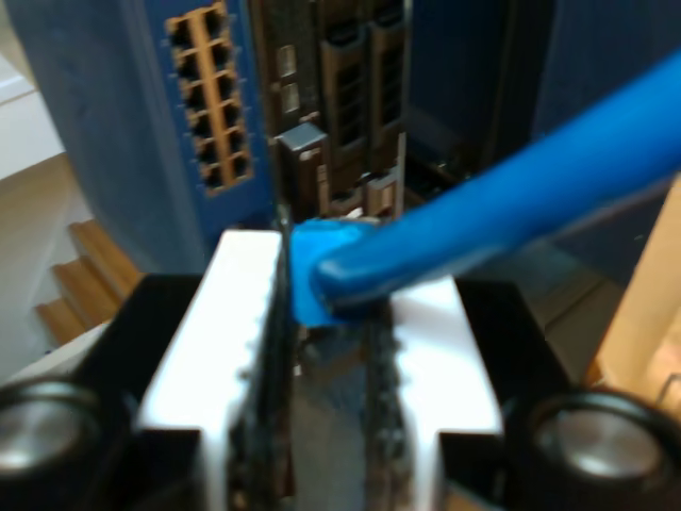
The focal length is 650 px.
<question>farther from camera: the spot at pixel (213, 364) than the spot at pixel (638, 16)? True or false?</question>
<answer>false</answer>
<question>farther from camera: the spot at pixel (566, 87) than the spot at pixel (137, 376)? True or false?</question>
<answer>true</answer>
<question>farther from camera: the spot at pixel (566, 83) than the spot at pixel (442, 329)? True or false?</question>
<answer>true</answer>
